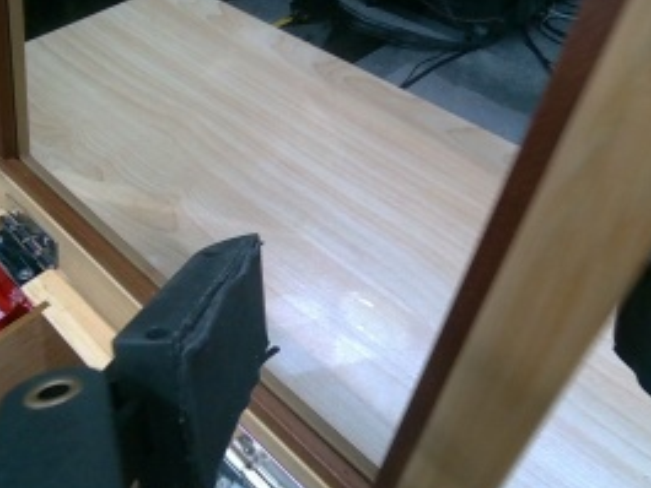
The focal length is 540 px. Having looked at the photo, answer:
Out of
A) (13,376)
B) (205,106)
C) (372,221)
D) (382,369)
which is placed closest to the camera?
(13,376)

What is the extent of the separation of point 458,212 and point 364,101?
0.118 m

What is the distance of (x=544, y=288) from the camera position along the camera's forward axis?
0.267 feet

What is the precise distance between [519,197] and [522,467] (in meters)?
0.173

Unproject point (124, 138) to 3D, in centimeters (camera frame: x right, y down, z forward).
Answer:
(-12.9, -6.9, 36.4)

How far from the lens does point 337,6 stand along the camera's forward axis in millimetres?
1521

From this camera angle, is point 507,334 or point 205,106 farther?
point 205,106

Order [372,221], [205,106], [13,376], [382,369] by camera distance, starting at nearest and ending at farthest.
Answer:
[13,376] → [382,369] → [372,221] → [205,106]

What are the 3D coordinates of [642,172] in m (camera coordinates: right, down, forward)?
(0.043, -0.010, 0.067)

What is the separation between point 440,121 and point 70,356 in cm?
25.7

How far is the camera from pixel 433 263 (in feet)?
0.916

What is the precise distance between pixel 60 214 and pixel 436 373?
154 mm

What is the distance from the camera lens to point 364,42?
61.09 inches

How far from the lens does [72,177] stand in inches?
13.47

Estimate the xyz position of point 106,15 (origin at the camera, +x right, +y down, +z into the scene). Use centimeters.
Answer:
(-18.1, -19.3, 46.8)

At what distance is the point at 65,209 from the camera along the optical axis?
201mm

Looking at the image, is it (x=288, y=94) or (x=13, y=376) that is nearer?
(x=13, y=376)

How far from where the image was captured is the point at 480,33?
1.473m

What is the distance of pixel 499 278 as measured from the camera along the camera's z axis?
0.086 m

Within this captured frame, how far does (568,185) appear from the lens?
7.4 cm

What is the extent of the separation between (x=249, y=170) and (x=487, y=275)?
26.2 cm

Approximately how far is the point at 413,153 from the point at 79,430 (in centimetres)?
29.6

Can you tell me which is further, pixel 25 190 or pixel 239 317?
pixel 25 190
